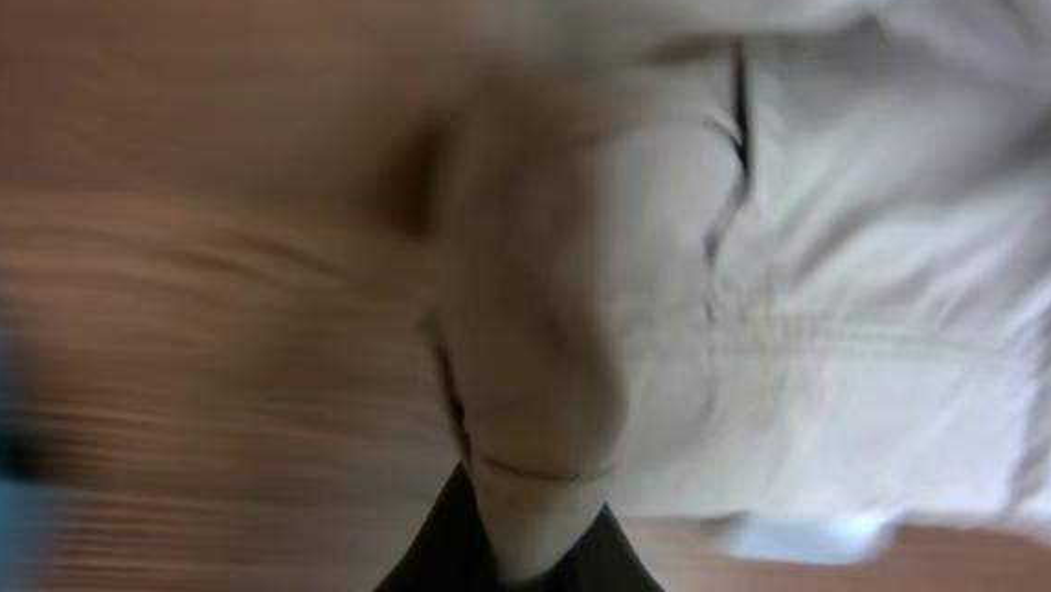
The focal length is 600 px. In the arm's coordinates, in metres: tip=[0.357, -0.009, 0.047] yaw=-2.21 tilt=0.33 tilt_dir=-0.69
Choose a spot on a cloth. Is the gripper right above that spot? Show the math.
Cloth: pixel (561, 298)
Going straight down, the gripper lands at: (518, 364)
Offset right in the picture ≈ 0.010 m
Offset up in the picture ≈ 0.019 m
Picture right, in the arm's axes = (cos(yaw), sin(yaw)) = (cos(-2.21), sin(-2.21)) = (-0.597, -0.803)
Picture up, in the arm's axes = (-sin(yaw), cos(yaw)) = (0.803, -0.597)
Move = offset right · picture right + offset up · picture up = 0.010 · (-0.597, -0.803) + 0.019 · (0.803, -0.597) = (0.009, -0.019) m
Target = tip + move = (0.357, -0.009) + (0.009, -0.019) = (0.366, -0.028) m
Distance to move = √(0.009² + (-0.019)²) = 0.021 m
Lined up (within 0.02 m)? 0.021 ≥ 0.02, so no
